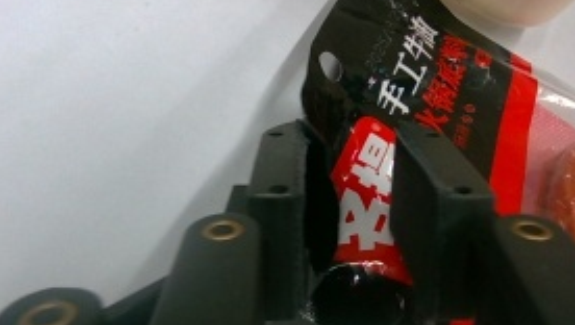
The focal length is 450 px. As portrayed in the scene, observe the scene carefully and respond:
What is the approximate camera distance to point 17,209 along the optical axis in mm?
99

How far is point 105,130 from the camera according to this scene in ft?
0.37

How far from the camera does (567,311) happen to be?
0.05m

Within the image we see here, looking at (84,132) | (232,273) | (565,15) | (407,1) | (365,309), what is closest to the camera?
(232,273)

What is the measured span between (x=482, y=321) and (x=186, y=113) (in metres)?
0.09

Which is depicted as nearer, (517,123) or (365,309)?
(365,309)

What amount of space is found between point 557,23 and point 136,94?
162 mm

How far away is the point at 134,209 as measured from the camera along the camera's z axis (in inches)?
4.11

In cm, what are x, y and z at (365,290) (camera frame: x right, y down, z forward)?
(1.6, 2.5, 8.8)

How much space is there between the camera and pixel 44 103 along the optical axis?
0.11m

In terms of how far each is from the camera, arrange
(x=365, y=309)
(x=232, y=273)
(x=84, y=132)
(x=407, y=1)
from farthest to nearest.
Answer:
(x=407, y=1) → (x=84, y=132) → (x=365, y=309) → (x=232, y=273)

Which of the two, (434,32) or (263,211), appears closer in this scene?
(263,211)

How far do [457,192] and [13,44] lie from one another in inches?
4.37

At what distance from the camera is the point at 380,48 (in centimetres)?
12.4

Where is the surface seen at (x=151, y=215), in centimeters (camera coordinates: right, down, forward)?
(-3.1, 1.2, 10.4)

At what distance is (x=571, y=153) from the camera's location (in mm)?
110

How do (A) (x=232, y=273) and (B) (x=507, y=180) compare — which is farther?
(B) (x=507, y=180)

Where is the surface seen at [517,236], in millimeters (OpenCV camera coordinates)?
(34, 11, 64)

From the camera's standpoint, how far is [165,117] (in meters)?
0.12

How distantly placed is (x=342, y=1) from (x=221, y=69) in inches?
1.53

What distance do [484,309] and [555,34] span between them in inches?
5.86

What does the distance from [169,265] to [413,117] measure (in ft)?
0.22

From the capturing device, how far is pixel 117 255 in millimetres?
99
